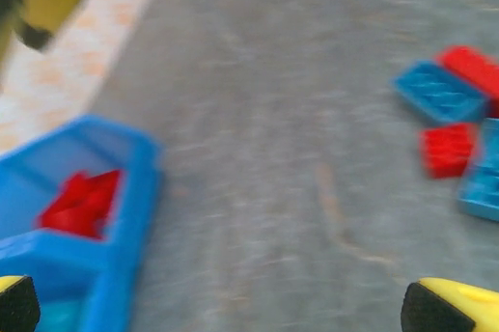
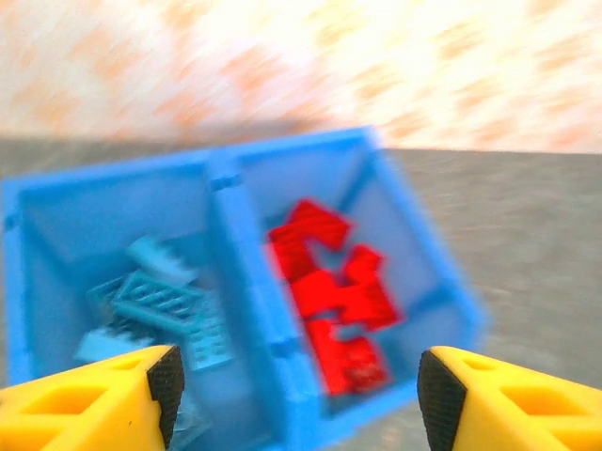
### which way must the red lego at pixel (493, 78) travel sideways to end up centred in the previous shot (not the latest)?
left

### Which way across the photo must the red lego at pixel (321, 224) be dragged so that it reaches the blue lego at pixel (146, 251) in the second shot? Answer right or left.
left

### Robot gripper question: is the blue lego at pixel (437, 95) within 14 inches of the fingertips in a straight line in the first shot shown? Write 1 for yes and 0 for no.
1

